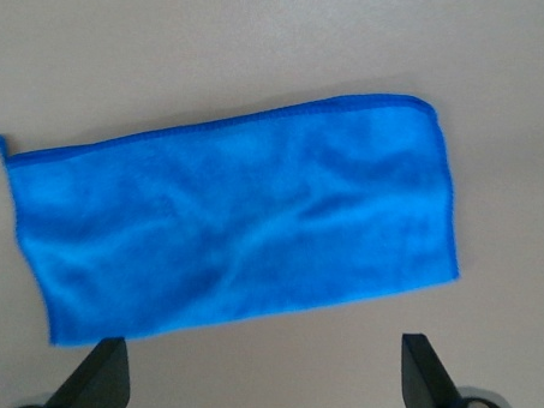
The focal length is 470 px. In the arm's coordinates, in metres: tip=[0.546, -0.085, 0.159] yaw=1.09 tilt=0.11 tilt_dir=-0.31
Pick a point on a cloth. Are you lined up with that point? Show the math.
Cloth: pixel (308, 205)
Spot straight below the gripper: (273, 209)
Error right in the picture ≈ 0.025 m
Error up in the picture ≈ 0.003 m
Picture right, in the arm's axes = (cos(yaw), sin(yaw)) = (cos(1.09), sin(1.09)) = (0.462, 0.887)
Picture up, in the arm's axes = (-sin(yaw), cos(yaw)) = (-0.887, 0.462)
Move = error right × picture right + error up × picture up = 0.025 × (0.462, 0.887) + 0.003 × (-0.887, 0.462) = (0.009, 0.024) m
New position = tip + move = (0.546, -0.085) + (0.009, 0.024) = (0.555, -0.061) m
Distance to move = √(0.009² + 0.024²) = 0.026 m
Lined up (within 0.02 m)? 0.026 ≥ 0.02, so no
